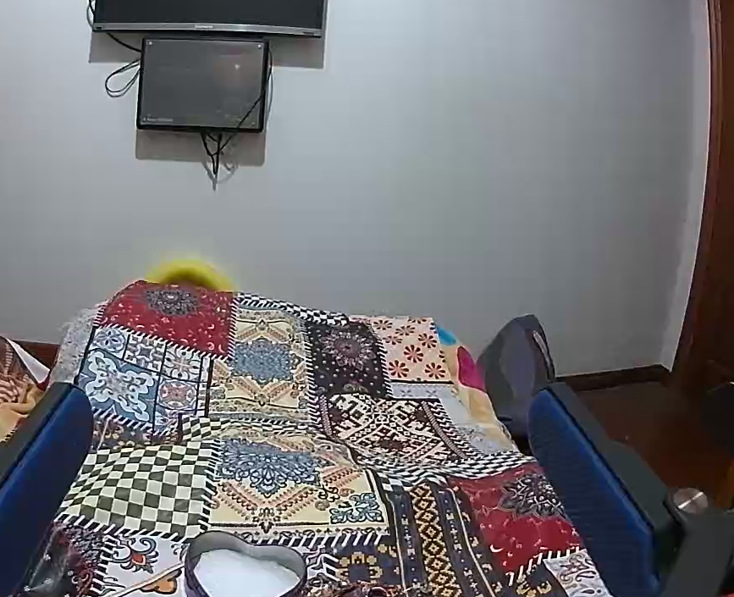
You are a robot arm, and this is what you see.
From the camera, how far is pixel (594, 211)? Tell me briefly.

It's about 1.86 metres away.

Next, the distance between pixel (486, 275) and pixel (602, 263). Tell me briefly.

I get 0.53 metres.

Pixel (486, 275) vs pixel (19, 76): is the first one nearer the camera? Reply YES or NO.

NO.

